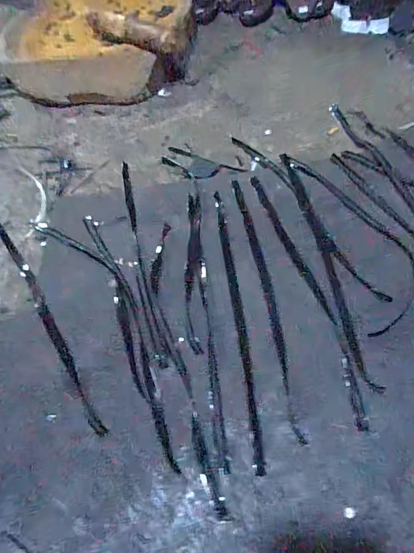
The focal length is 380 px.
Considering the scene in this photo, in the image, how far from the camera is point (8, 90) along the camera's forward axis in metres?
1.003

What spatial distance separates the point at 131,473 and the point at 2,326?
306 mm

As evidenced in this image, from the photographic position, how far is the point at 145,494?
0.478 metres

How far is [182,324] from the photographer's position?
58.8 cm

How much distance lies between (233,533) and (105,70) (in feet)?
3.381

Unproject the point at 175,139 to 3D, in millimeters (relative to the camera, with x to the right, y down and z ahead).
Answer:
(-70, -304, 869)

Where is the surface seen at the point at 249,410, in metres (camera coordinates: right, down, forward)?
(0.059, 0.186, 0.517)

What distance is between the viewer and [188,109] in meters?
0.920

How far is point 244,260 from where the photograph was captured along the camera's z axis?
647 mm

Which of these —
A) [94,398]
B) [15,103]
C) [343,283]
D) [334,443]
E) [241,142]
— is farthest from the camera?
[15,103]

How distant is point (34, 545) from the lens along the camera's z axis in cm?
43.9

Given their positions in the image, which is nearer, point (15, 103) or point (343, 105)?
point (343, 105)

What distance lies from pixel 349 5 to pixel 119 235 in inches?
36.67

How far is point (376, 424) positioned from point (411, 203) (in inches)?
15.31

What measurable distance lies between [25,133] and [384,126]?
0.807m

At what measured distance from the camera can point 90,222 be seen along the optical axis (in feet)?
2.445

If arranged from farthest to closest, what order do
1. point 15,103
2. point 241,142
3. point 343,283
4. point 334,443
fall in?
point 15,103 > point 241,142 > point 343,283 > point 334,443

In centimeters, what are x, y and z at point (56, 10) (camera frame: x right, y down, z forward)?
(-39.6, -70.2, 106.2)

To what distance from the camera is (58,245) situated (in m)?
0.720

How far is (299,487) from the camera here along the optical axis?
1.529 feet

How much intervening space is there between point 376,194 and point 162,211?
1.298ft

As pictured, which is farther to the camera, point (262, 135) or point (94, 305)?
point (262, 135)

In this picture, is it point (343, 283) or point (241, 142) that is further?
point (241, 142)
